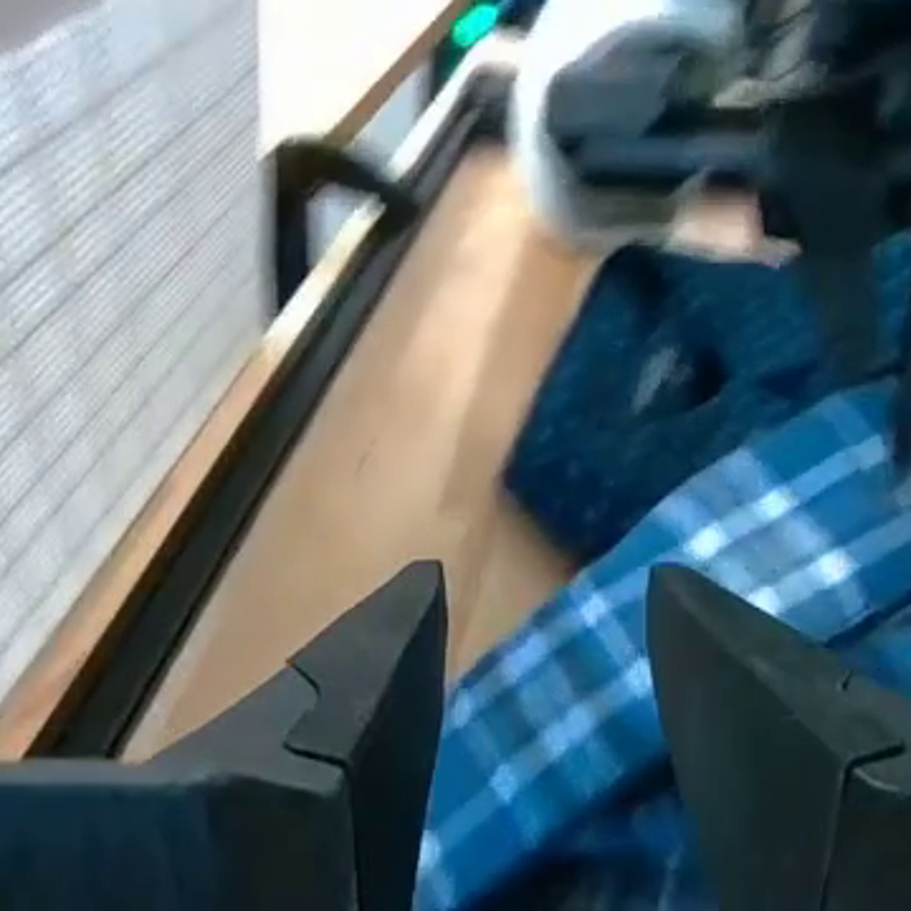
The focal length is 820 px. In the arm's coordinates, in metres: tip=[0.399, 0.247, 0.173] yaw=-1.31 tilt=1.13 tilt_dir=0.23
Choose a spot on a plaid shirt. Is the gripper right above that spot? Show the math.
Plaid shirt: pixel (557, 750)
Where the gripper would land: (500, 875)
Offset right in the image ≈ 0.013 m
Offset up in the image ≈ 0.022 m
Image right, in the arm's axes = (cos(yaw), sin(yaw)) = (cos(-1.31), sin(-1.31)) = (0.258, -0.966)
Image up, in the arm's axes = (-sin(yaw), cos(yaw)) = (0.966, 0.258)
Move = offset right · image right + offset up · image up = 0.013 · (0.258, -0.966) + 0.022 · (0.966, 0.258) = (0.025, -0.007) m
New position = tip + move = (0.399, 0.247) + (0.025, -0.007) = (0.424, 0.240) m
Length of the move = √(0.025² + (-0.007)²) = 0.026 m
Lined up (within 0.02 m)? 0.026 ≥ 0.02, so no
